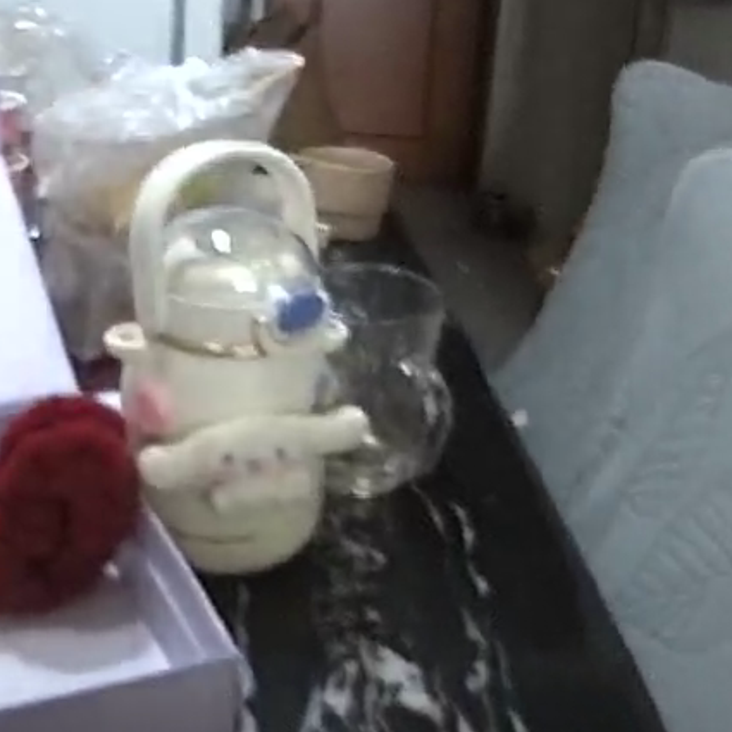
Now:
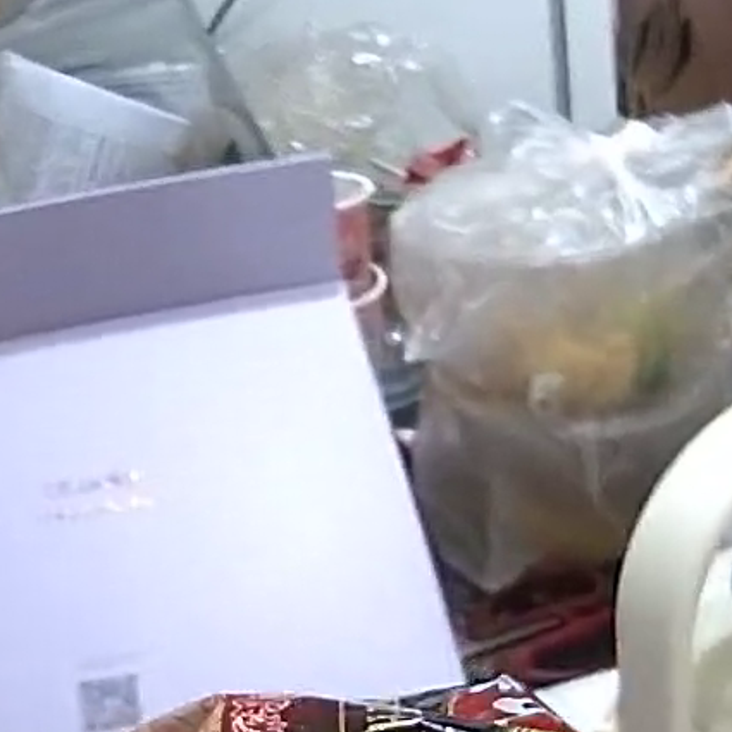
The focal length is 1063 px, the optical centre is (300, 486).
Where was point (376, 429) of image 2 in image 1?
[20, 243]
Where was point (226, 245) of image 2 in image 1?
out of view
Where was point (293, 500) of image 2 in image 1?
out of view
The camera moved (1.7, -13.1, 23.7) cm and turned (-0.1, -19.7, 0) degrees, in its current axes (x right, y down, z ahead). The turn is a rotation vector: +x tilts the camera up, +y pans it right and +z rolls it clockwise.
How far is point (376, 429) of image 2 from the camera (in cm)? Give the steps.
Match in image 1: (20, 243)
Lens distortion: too large to triangulate
Depth by eye: about 38.6 cm
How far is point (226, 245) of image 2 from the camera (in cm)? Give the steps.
Match in image 1: out of view, so can't triangulate
Depth by eye: about 42.2 cm
